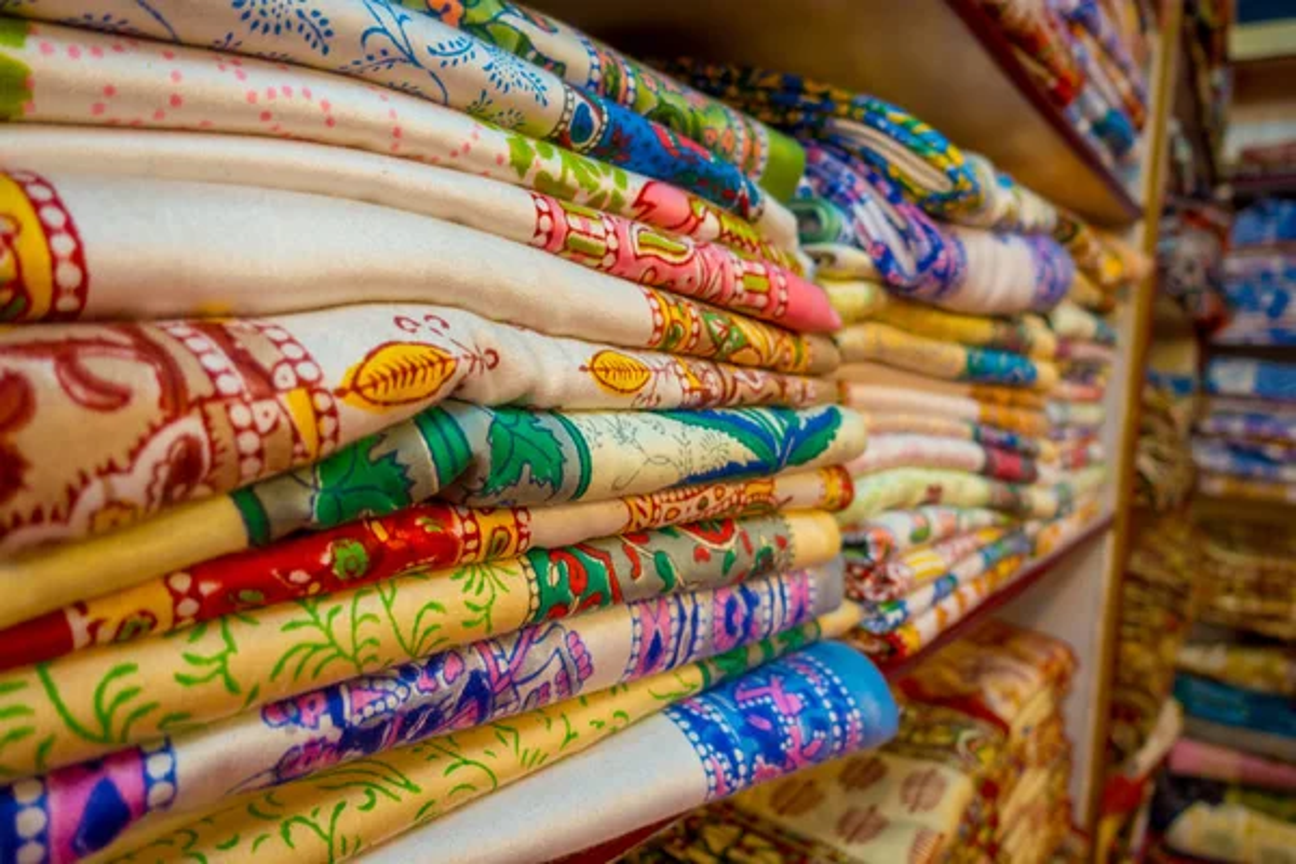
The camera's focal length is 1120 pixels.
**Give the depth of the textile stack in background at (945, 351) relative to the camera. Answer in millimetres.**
Approximately 719 mm

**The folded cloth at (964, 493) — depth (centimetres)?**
Approximately 74.1 cm

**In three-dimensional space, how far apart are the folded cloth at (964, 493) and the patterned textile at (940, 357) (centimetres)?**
Approximately 9.5 cm

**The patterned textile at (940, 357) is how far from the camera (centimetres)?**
Approximately 71.6 cm

